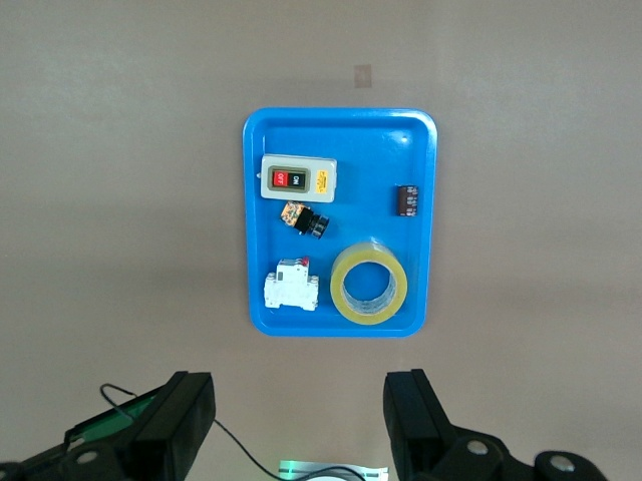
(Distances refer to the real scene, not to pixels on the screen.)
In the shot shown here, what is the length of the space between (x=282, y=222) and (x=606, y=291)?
0.514 metres

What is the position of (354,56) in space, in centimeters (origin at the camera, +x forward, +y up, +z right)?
(52.6, 25.6, 4.1)

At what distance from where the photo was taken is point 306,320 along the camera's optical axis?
0.601 meters

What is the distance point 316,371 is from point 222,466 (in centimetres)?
25.7

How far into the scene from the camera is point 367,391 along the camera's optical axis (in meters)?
0.649

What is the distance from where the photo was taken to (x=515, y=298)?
1.987 feet

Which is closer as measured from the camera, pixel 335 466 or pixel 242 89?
pixel 242 89

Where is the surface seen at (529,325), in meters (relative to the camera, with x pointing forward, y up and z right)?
(0.616, -0.128, 0.327)

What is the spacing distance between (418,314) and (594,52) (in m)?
0.431

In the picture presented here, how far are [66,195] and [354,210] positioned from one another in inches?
16.94

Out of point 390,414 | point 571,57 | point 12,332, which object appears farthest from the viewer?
point 12,332

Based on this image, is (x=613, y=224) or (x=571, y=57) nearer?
(x=571, y=57)

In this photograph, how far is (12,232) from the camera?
59.1 centimetres

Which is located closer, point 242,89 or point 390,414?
point 390,414

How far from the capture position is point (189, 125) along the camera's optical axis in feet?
1.804

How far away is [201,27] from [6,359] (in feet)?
2.027

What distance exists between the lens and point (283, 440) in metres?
0.673

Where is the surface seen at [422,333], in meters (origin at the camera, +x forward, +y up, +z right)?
(0.623, -0.142, 0.158)

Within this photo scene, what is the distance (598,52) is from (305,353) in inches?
23.74

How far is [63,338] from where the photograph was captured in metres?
0.632

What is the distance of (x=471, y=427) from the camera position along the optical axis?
664 mm

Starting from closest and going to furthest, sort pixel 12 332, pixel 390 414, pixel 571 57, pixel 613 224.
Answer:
pixel 390 414 < pixel 571 57 < pixel 613 224 < pixel 12 332

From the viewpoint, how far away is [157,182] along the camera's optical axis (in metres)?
0.570
